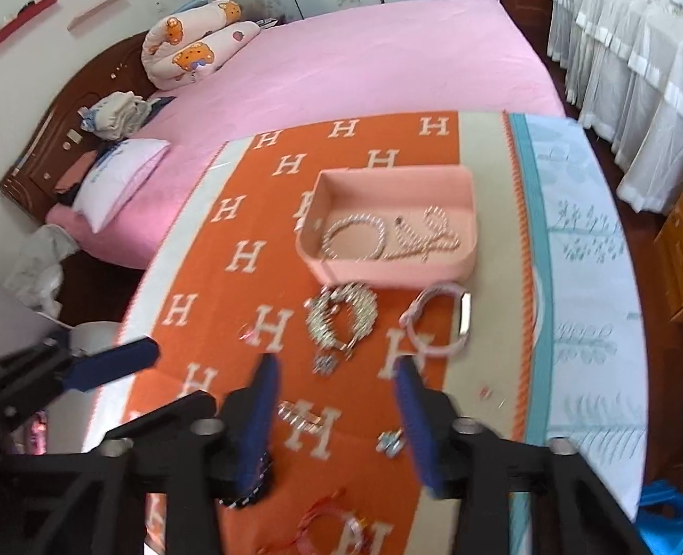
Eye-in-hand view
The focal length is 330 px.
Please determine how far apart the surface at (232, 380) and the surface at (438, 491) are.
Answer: 11.9 inches.
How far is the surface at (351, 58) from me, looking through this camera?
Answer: 39.1 inches.
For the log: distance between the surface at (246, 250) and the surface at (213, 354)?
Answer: 5.7 inches.
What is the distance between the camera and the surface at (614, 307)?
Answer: 9.6 inches.
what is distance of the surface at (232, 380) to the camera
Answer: 12.7 inches.
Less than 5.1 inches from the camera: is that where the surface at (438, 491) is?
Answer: Yep.
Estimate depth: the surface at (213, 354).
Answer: 13.7 inches.
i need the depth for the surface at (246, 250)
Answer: 16.5 inches.
